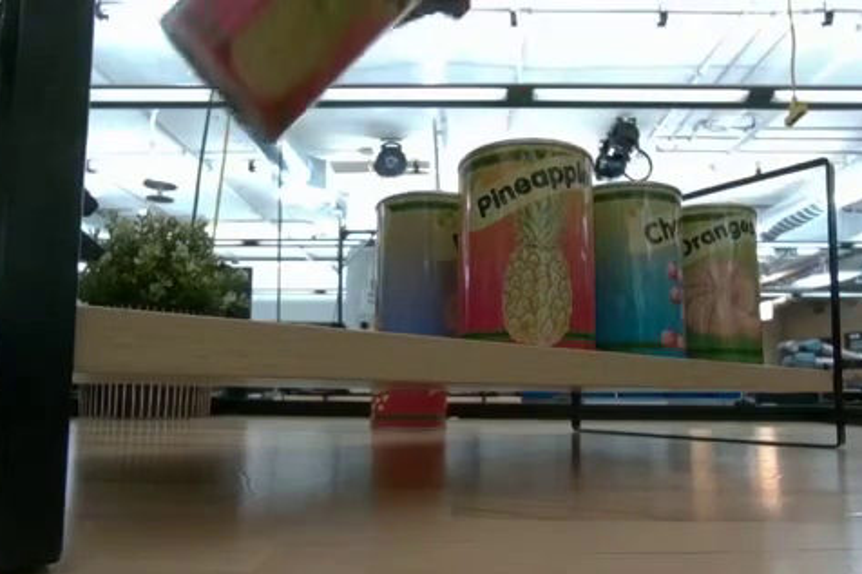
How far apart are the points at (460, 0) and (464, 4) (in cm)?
0.9
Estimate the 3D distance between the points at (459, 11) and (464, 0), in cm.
0.9
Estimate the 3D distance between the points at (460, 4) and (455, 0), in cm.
0.4
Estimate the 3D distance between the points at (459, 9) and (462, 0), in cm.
0.9
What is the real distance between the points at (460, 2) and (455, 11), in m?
0.014
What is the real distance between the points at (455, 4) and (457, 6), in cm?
0.1
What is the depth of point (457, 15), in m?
0.355
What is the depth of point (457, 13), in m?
0.353
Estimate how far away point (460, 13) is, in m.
0.350
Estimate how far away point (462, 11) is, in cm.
35.1
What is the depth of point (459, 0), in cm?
33.8
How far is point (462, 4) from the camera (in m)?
0.343
